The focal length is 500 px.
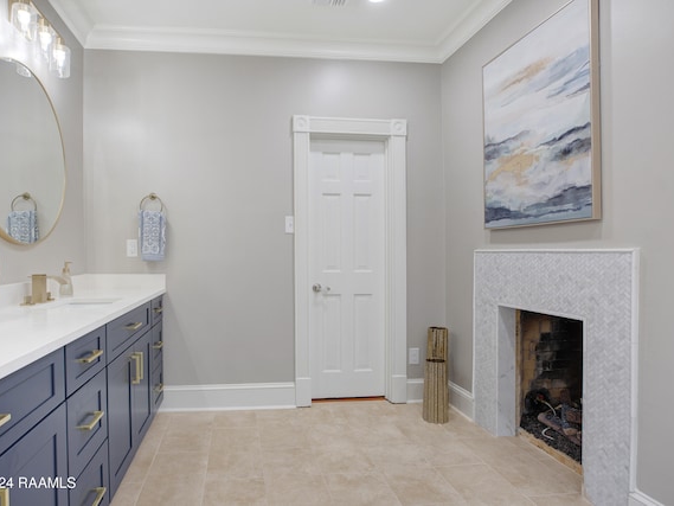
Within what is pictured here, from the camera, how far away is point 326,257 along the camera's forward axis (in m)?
3.70

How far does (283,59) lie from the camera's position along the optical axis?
141 inches

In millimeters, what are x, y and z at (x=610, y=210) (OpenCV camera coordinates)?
(1131, -176, 2031)

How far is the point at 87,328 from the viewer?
171cm

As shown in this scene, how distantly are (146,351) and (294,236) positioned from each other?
1.24m

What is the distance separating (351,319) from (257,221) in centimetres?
100

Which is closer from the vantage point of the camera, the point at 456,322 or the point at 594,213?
the point at 594,213

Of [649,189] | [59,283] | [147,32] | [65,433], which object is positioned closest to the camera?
[65,433]

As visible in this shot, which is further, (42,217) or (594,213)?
(42,217)

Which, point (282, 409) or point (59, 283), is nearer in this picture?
point (59, 283)

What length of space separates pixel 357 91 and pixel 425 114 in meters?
0.54

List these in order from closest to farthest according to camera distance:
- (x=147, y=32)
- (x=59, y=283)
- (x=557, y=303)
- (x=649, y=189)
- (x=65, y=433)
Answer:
(x=65, y=433), (x=649, y=189), (x=557, y=303), (x=59, y=283), (x=147, y=32)

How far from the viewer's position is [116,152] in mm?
3420

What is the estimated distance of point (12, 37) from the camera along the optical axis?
2417 mm

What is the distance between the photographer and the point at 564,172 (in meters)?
2.28

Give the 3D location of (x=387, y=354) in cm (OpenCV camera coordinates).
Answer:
(38, 75, 368)

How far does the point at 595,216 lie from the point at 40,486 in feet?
7.11

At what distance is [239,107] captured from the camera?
3.54 meters

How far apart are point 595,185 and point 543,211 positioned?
0.38 meters

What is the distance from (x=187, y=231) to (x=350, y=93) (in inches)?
60.1

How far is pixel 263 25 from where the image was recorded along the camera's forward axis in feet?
10.9

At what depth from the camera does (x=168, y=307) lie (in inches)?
137

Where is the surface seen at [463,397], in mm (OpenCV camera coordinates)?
(856, 975, 3341)
